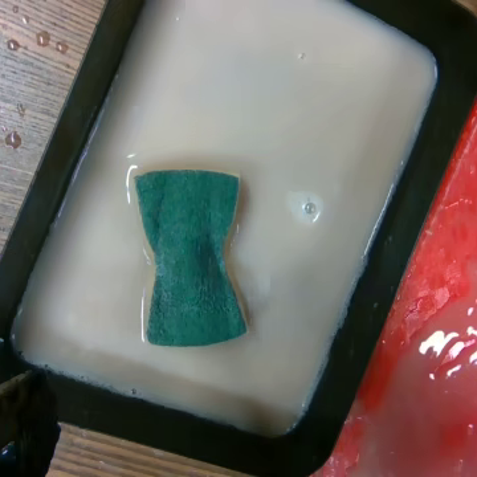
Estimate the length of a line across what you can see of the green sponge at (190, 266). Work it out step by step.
Physical span ≈ 9.6 cm
Endpoints: (186, 169), (194, 344)
Span in pixels = √((194 − 186)² + (344 − 169)²) = 175 px
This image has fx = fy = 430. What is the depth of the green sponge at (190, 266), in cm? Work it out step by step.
Distance from the camera = focal length × physical span / span in pixels = 430 × 9.6 / 175 = 23.6 cm
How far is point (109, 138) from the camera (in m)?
0.228
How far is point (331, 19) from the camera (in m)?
0.247
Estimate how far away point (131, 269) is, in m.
0.236
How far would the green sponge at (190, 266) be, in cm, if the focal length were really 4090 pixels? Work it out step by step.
Distance from the camera = focal length × physical span / span in pixels = 4090 × 9.6 / 175 = 224.4 cm
